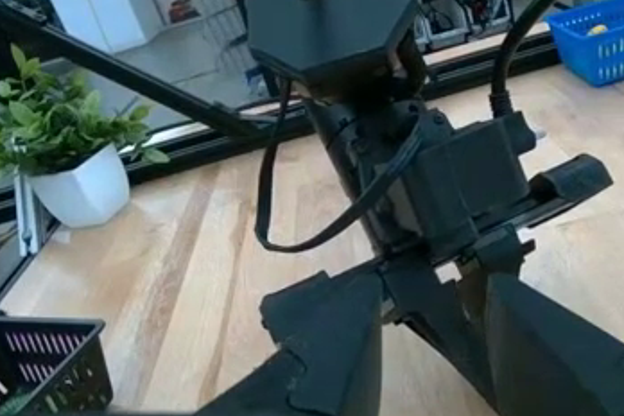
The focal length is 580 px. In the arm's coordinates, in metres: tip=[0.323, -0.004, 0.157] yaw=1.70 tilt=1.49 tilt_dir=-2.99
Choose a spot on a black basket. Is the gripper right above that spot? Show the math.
Black basket: at (22, 364)
Spot straight below the gripper: below the picture
Gap right in the picture ≈ -0.288 m
Gap up in the picture ≈ 0.204 m
Picture right, in the arm's axes = (cos(yaw), sin(yaw)) = (cos(1.70), sin(1.70)) = (-0.129, 0.992)
Picture up, in the arm's axes = (-sin(yaw), cos(yaw)) = (-0.992, -0.129)
Move = gap right × picture right + gap up × picture up = -0.288 × (-0.129, 0.992) + 0.204 × (-0.992, -0.129) = (-0.165, -0.312) m
New position = tip + move = (0.323, -0.004) + (-0.165, -0.312) = (0.158, -0.316) m
Distance to move = √((-0.165)² + (-0.312)²) = 0.353 m
Lined up (within 0.02 m)? 0.353 ≥ 0.02, so no
